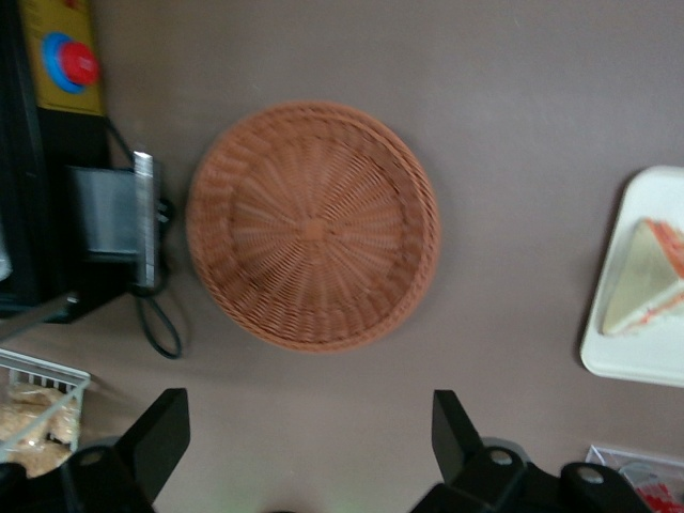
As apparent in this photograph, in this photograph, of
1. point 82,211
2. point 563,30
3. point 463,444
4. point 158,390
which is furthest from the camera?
point 158,390

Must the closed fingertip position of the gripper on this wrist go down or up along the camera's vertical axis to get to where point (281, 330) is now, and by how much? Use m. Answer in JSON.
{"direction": "down", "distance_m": 0.034}

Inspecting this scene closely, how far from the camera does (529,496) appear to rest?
9.8 centimetres

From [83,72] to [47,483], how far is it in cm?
47.5

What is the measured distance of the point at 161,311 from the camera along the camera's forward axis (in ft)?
1.895

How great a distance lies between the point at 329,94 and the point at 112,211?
290 millimetres

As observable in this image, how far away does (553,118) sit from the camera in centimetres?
47.1

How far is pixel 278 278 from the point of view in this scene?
53.7cm

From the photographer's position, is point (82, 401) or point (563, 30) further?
point (82, 401)

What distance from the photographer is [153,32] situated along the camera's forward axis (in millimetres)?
486

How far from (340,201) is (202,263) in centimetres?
18.2

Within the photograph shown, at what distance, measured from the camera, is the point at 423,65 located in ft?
1.540

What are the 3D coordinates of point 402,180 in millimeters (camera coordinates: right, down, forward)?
(64, -92, 466)

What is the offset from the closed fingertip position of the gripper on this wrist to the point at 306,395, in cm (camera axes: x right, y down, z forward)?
(-4.4, 14.1, 43.4)

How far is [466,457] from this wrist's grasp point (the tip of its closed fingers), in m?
0.069

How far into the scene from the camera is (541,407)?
0.569 meters

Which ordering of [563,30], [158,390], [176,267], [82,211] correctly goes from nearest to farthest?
[563,30] → [82,211] → [176,267] → [158,390]

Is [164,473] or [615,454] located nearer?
[164,473]

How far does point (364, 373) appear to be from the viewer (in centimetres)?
58.0

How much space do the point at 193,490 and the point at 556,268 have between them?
63.7 cm

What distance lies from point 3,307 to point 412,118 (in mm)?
497

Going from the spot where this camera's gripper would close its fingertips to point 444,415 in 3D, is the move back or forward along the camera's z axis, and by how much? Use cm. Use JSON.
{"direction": "back", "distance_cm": 3.6}

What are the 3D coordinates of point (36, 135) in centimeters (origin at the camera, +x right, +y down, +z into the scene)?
(-30.4, -12.5, 40.7)

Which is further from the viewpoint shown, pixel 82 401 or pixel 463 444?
pixel 82 401

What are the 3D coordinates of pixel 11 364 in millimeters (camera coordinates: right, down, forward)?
(-492, 152, 608)

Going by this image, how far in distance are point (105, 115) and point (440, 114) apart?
1.346ft

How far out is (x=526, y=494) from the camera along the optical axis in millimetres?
97
